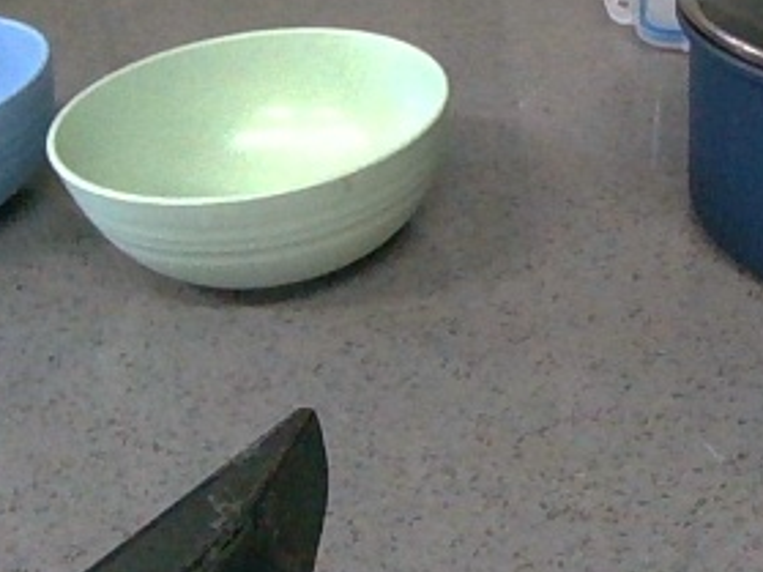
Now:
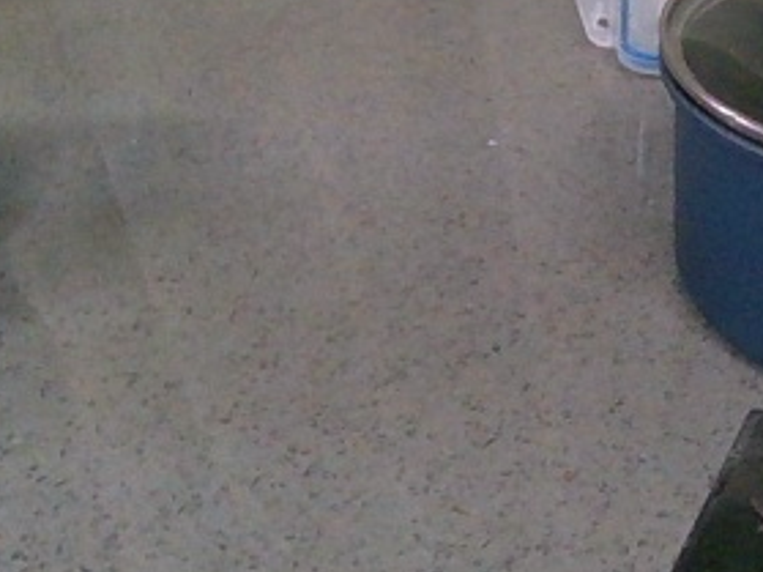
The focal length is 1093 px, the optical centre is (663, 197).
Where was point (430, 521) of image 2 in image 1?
[472, 398]
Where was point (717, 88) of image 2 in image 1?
[727, 26]
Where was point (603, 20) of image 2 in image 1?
[623, 1]
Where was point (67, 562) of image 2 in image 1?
[155, 427]
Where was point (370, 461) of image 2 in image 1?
[418, 352]
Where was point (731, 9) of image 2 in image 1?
out of view
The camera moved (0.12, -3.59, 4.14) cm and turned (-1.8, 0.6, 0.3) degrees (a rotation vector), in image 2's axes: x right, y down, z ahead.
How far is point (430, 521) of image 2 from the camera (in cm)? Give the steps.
Same point in image 1: (472, 398)
Lens distortion: small
Without the rotation = (472, 398) rotated by (1.8, -0.6, -0.3) degrees = (462, 364)
Disparity in y = 364 − 521 = -157 px
Pixels from centre = 364 − 197 = 167 px
Depth = (focal length × move down − pixels from centre × move ahead) ÷ disparity = (1093 × (-3.59) − 167 × 4.14) ÷ (-157) = (-3923.87 − 691.38) ÷ (-157) = -4615.25 ÷ (-157) = 29.4 cm
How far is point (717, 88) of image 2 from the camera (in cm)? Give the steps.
Same point in image 1: (727, 26)
Lens distortion: small
Without the rotation = (727, 26) rotated by (1.8, -0.6, -0.3) degrees = (715, -10)
Disparity in y = -10 − 88 = -98 px
Pixels from centre = -10 − 197 = -207 px
Depth = (focal length × move down − pixels from centre × move ahead) ÷ disparity = (1093 × (-3.59) − (-207) × 4.14) ÷ (-98) = (-3923.87 − (-856.98)) ÷ (-98) = -3066.89 ÷ (-98) = 31.3 cm
